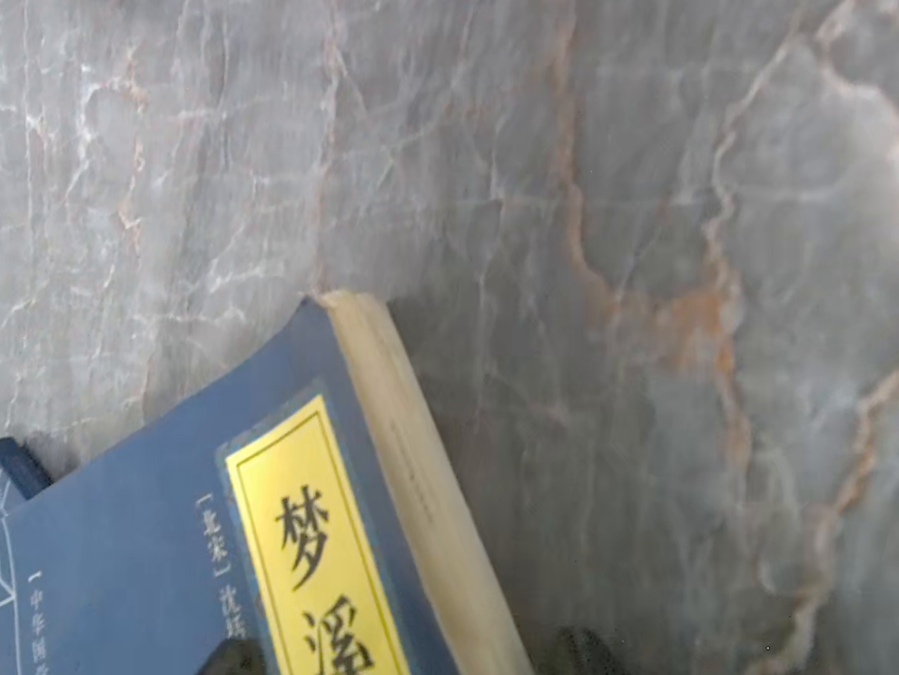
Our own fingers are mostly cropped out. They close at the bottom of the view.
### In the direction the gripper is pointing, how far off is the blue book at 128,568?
0.030 m

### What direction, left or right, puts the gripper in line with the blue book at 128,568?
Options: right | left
left

